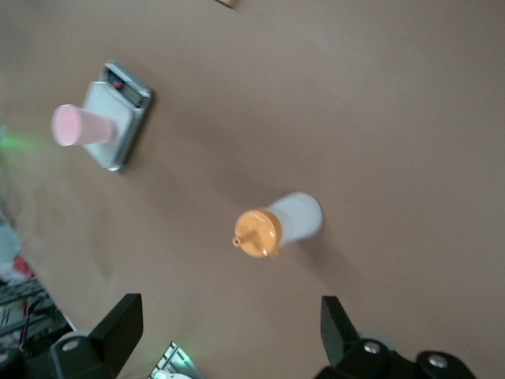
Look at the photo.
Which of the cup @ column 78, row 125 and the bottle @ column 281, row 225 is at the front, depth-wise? Depth-wise, of the cup @ column 78, row 125 and the bottle @ column 281, row 225, the nearer is the bottle.
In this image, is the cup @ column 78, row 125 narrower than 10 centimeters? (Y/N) Y
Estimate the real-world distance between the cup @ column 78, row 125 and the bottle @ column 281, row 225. A straight line from the cup @ column 78, row 125 to the bottle @ column 281, row 225 would be 43.4 centimeters long.
